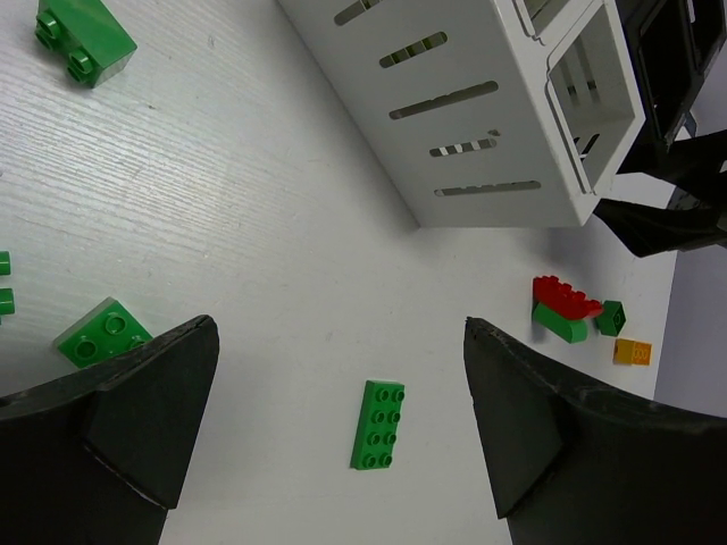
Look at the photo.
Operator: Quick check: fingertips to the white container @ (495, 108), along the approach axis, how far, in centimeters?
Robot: 13.0cm from the fingertips.
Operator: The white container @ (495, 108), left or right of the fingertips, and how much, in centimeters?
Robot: 7.7cm to the right.
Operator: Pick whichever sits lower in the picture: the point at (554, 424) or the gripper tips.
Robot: The point at (554, 424) is lower in the picture.
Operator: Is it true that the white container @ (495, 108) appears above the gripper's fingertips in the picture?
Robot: Yes.
